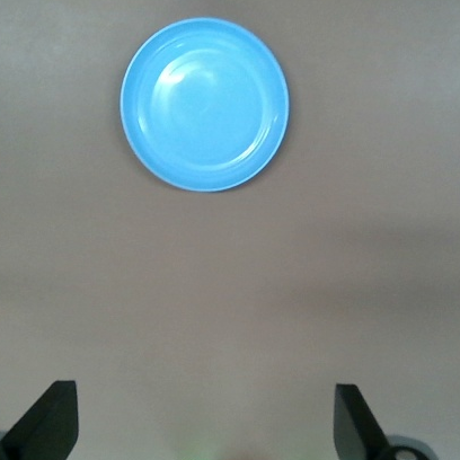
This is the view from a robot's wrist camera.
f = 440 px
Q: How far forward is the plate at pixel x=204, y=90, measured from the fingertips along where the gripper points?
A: 15.4 in
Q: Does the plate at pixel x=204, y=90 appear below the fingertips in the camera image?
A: no
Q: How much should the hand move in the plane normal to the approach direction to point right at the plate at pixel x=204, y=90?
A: 1.1 in to the left and 7.4 in up
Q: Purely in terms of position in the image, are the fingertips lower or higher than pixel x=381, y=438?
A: higher
